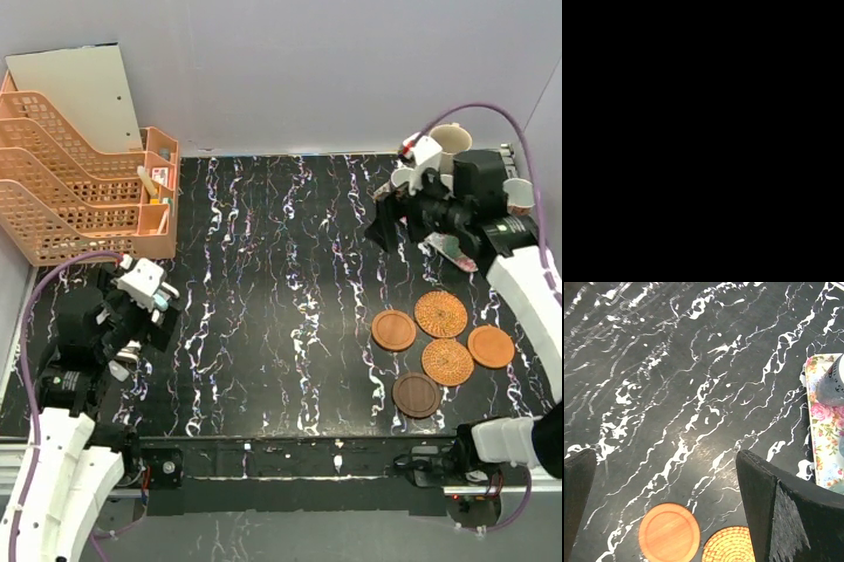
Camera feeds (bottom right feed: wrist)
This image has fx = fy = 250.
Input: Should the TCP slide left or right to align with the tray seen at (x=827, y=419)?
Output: I'd say right.
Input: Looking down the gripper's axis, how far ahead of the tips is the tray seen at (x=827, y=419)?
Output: Something like 0.167 metres.
